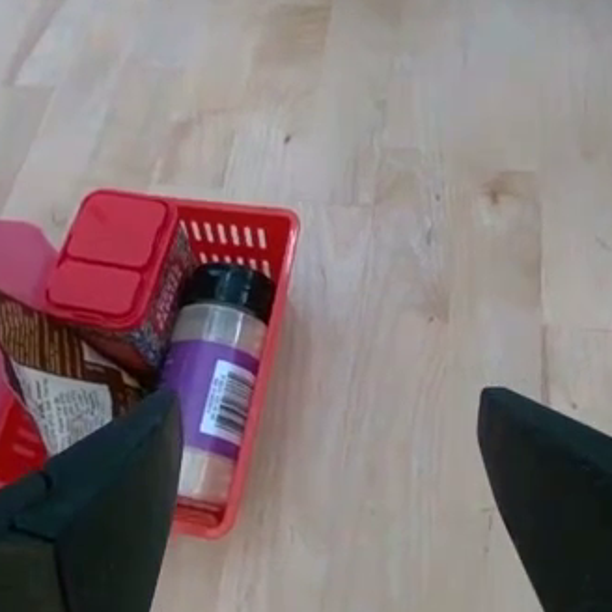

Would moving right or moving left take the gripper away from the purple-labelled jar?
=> right
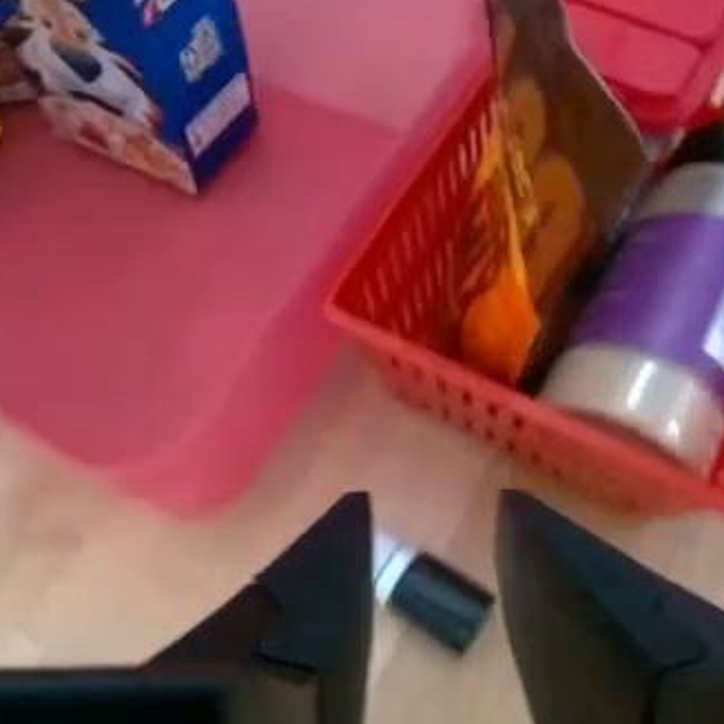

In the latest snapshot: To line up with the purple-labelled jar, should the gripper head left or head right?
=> right
